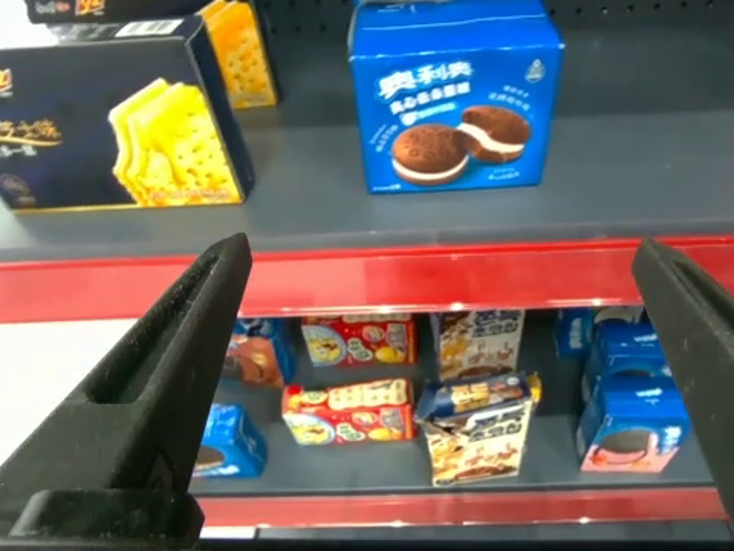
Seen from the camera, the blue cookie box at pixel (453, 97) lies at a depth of 10.6 inches.
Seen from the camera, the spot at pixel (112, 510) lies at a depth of 2.6 inches.
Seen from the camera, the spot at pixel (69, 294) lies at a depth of 12.2 inches.
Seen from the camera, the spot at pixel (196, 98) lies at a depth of 10.8 inches.
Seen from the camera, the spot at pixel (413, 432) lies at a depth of 24.1 inches.
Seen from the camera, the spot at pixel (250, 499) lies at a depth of 23.9 inches.
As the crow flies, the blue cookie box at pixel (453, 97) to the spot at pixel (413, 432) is 17.7 inches.
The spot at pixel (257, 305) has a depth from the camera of 12.1 inches.
